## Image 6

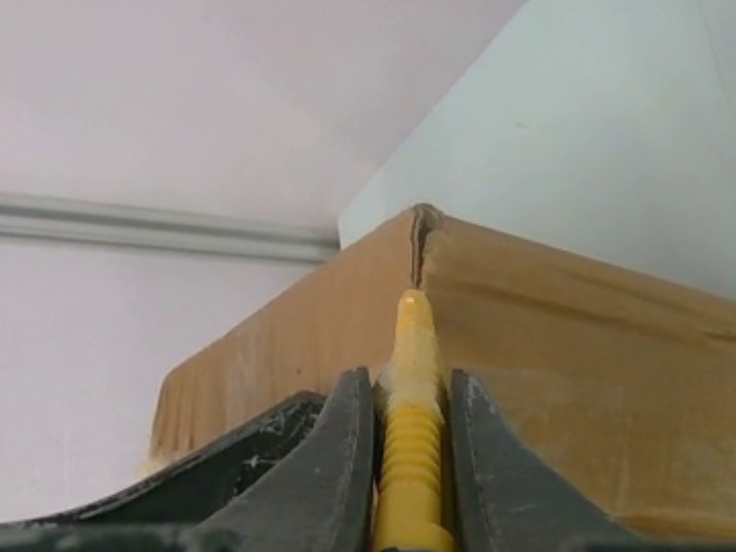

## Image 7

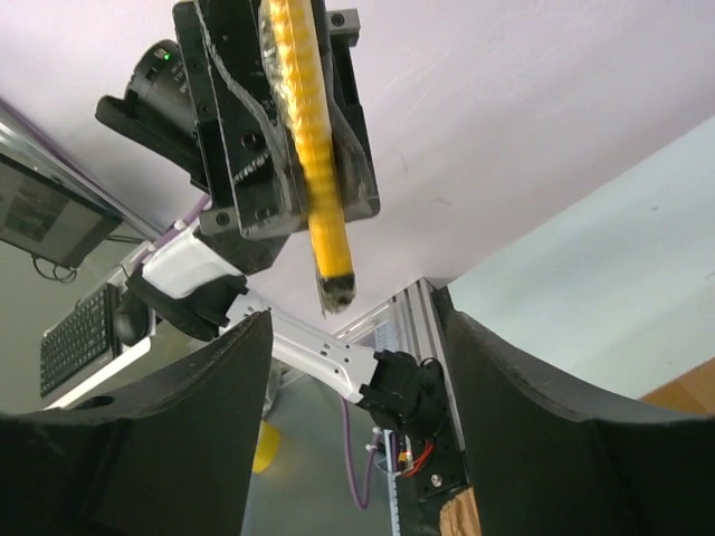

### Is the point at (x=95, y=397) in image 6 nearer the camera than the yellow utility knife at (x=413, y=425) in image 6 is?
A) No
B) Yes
A

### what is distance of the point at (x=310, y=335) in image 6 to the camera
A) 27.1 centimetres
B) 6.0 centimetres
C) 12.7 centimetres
A

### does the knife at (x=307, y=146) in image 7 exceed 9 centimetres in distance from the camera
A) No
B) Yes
B

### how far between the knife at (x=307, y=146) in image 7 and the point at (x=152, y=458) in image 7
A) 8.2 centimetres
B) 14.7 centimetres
A

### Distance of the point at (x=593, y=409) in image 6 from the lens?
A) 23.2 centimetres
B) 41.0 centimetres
A

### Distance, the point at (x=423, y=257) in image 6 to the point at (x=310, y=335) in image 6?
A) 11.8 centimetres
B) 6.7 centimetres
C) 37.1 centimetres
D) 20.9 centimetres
B

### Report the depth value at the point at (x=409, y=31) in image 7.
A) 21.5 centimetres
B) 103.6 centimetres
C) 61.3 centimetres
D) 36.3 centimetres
C

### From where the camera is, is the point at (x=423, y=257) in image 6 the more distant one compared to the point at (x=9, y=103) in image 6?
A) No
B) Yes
A

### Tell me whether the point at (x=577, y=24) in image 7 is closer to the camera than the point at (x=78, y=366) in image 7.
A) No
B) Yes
B

